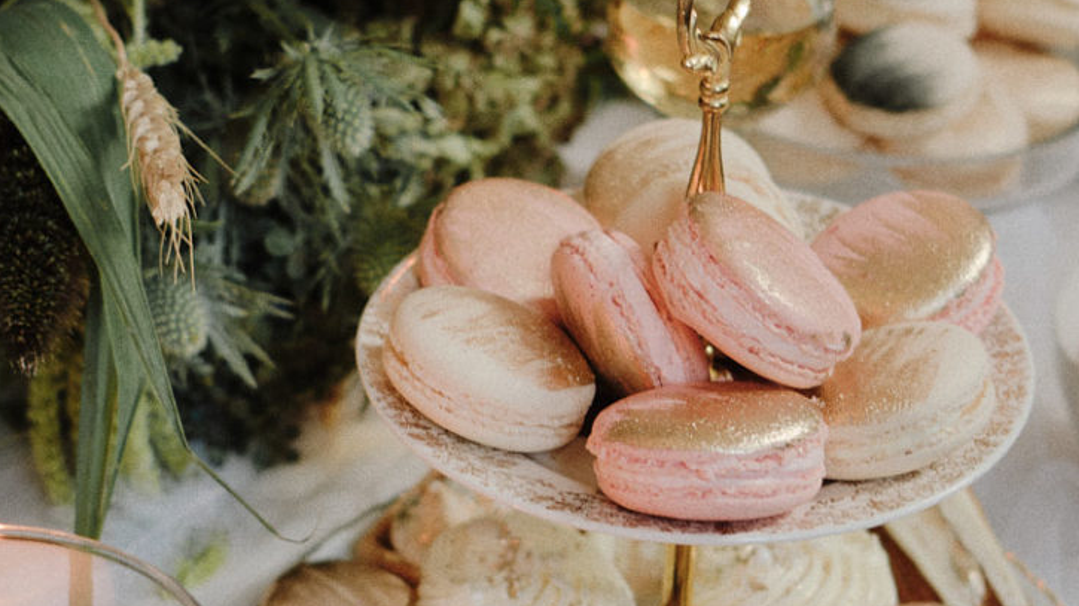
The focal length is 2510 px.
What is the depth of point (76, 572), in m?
0.482
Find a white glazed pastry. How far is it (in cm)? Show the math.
Location: (523, 588)
Endpoints: (420, 572), (633, 605)
Apparent span = sqrt((633 - 420)**2 + (605 - 572)**2) = 216 px
Actual span ~ 5.2 cm
Depth = focal length * actual span / apparent span = 2510 * 5.2 / 216 = 60.4 cm
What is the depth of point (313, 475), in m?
0.749
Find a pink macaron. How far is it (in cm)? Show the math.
Location: (710, 451)
Endpoints: (587, 451), (823, 451)
Apparent span = 823 - 587 = 236 px
Actual span ~ 4.7 cm
Depth = focal length * actual span / apparent span = 2510 * 4.7 / 236 = 50.0 cm
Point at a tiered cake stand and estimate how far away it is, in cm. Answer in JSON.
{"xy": [576, 499], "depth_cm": 51.6}
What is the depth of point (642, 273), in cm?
53.3
